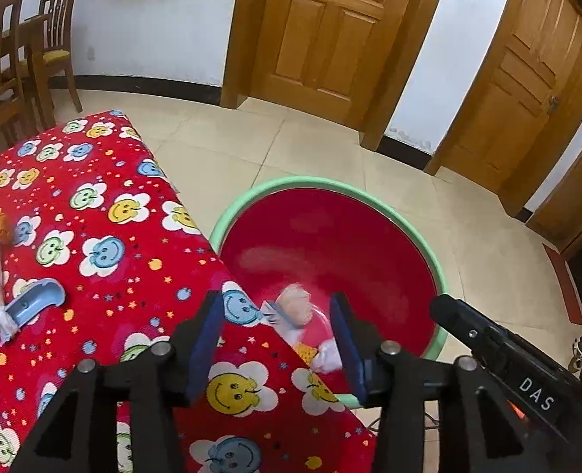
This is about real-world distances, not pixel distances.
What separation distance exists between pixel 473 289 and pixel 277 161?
1090 millimetres

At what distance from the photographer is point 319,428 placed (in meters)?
0.12

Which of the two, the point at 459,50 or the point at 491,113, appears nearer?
the point at 459,50

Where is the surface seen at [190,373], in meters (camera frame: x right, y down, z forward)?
(-0.029, 0.040, 0.067)

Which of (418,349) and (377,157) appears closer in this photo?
(418,349)

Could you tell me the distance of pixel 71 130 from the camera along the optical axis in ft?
0.78

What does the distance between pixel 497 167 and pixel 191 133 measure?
209.2 cm

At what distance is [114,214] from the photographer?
181mm

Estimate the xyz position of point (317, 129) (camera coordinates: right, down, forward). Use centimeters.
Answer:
(16.4, -63.7, 150.9)

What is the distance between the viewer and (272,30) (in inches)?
48.98

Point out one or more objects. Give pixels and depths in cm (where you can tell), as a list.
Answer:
- red smiley-patterned table (109,245): 16.4 cm
- blue scoop (35,299)

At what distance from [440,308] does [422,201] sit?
4.327 ft

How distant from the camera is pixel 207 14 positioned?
1023 millimetres

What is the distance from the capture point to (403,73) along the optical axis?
1.11m

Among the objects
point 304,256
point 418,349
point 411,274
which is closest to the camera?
point 418,349

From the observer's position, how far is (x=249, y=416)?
0.12 meters

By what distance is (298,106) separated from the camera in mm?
1594

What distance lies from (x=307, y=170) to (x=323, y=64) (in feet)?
2.46
